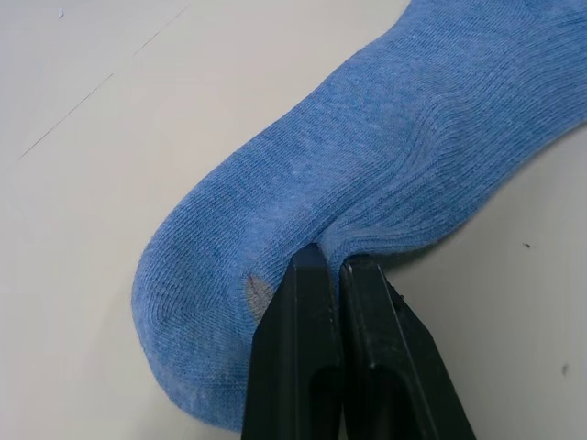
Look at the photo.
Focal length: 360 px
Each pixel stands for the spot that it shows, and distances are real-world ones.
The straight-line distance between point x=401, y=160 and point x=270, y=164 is 0.04 m.
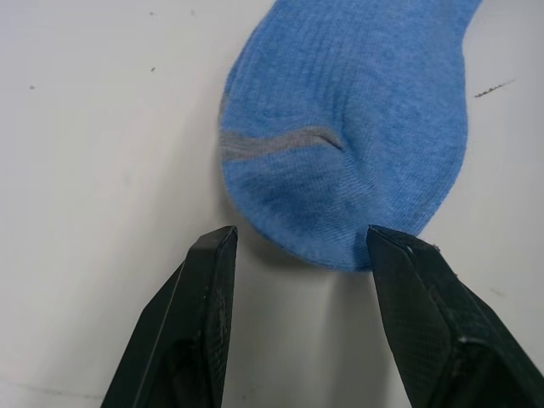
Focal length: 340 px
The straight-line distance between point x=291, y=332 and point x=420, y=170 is 0.07 m.
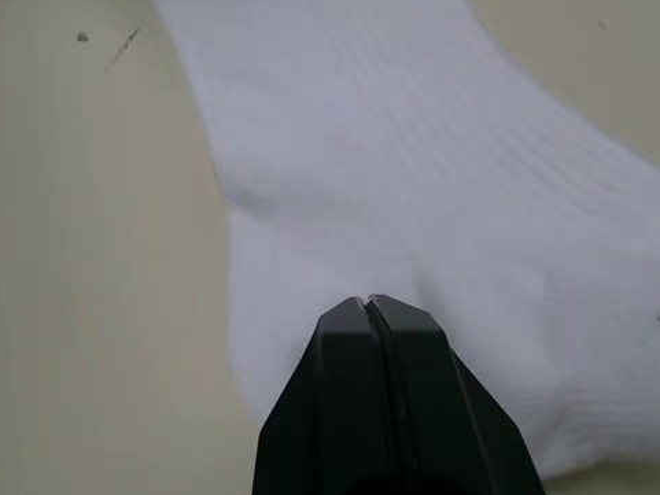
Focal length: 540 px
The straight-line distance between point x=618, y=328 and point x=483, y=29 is 0.10 m.
